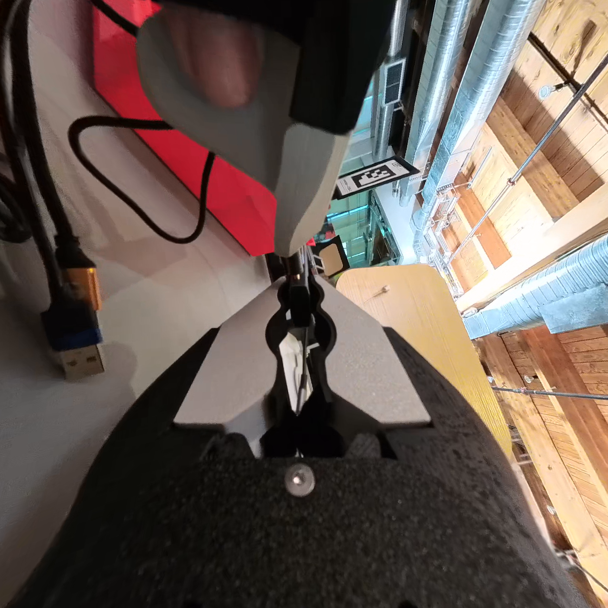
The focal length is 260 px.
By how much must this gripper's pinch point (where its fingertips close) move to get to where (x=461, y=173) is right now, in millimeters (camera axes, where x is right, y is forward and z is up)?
(2665, 4162, 2194)

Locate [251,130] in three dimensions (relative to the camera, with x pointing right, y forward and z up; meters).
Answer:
(-0.014, 0.070, 0.048)

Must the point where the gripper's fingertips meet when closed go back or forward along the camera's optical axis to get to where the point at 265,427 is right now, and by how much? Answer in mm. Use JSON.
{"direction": "back", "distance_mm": 80}

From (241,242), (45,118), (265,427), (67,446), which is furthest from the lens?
(241,242)

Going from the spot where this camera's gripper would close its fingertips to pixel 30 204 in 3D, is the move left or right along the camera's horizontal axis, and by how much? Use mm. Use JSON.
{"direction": "left", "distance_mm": 96}

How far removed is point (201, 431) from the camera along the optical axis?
0.062 meters

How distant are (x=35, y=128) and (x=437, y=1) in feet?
14.319

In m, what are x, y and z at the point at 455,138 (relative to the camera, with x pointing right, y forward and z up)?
(1.941, 3.261, 2.119)

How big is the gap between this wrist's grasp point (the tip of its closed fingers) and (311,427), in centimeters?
10.3

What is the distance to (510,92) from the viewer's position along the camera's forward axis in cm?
302.5

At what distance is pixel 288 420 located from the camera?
0.667 feet

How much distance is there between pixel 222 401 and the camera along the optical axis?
0.069m

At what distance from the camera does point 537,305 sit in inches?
95.22

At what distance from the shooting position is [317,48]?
0.051 m

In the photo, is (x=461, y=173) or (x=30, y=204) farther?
(x=461, y=173)

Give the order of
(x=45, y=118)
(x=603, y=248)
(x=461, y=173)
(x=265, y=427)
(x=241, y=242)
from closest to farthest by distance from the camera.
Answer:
(x=265, y=427)
(x=45, y=118)
(x=241, y=242)
(x=603, y=248)
(x=461, y=173)

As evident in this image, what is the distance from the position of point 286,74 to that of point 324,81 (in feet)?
0.044

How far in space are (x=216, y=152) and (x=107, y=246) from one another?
0.103 metres

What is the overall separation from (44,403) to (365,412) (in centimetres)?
11.2

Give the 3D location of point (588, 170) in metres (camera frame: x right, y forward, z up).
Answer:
(2.753, 2.471, 1.290)

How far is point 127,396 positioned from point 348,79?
149 mm

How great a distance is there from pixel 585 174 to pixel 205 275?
3.843m

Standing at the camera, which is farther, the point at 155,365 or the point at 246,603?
the point at 155,365

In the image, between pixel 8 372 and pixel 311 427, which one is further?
pixel 311 427

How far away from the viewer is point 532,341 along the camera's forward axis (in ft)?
11.354

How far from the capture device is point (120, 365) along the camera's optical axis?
12.5cm

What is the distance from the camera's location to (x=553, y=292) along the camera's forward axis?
7.262 feet
